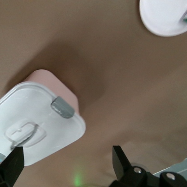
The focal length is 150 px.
**Question:** Compute the distance along the gripper's forward axis from the finger tips to the box at (30, 124). In cm, please. Round it.
**Answer:** 25 cm

**Question:** teleop check: sideways distance from claw to the box at (30, 124) in cm? Round it.
**Answer:** 12 cm left

